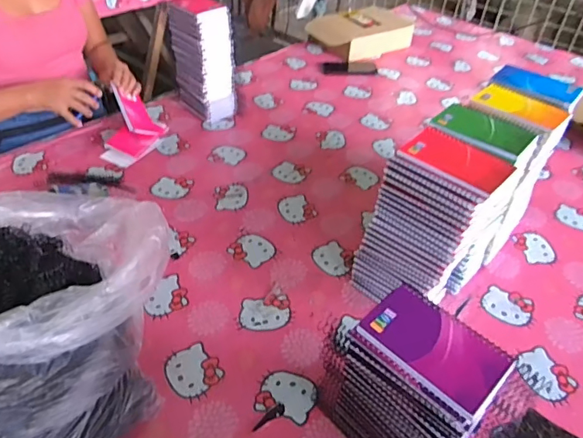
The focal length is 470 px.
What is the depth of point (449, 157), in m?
0.59
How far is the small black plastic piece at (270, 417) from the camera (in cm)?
62.5
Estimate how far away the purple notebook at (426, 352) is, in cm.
45.6
